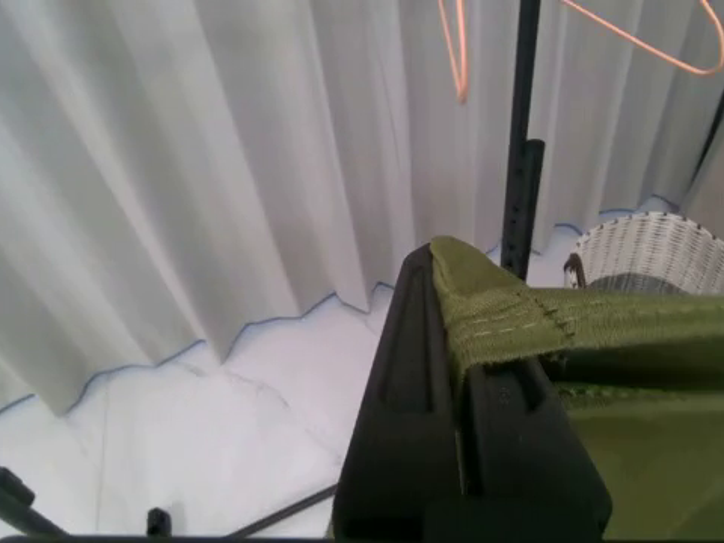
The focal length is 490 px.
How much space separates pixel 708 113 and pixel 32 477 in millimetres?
2100

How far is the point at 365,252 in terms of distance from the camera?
4.403 ft

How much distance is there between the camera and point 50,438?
125.2cm

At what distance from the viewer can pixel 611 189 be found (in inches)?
60.11

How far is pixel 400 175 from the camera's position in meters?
1.23

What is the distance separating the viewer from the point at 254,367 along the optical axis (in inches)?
52.54

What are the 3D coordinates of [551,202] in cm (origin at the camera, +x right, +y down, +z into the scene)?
(57.6, -20.8, 143.1)

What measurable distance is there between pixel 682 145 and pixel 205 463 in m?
1.69

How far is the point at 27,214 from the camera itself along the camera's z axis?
105.8cm

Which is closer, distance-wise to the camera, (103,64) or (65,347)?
(103,64)

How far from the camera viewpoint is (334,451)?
43.79 inches

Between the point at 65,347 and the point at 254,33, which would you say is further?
the point at 65,347

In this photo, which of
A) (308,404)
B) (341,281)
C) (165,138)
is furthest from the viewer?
(341,281)

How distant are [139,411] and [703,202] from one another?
5.513 feet

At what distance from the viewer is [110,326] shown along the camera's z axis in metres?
1.28

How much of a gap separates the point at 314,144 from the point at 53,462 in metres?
0.97

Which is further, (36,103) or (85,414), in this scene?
(85,414)

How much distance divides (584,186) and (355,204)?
73.7 centimetres

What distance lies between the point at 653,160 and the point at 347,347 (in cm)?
117.3

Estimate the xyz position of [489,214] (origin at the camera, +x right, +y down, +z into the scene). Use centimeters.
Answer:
(39.0, -17.2, 145.2)

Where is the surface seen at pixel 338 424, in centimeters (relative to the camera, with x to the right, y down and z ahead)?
(-5.1, 36.5, 116.7)

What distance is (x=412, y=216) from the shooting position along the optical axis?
4.251 ft

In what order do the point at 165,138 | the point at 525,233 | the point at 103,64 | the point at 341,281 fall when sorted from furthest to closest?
the point at 341,281
the point at 165,138
the point at 103,64
the point at 525,233
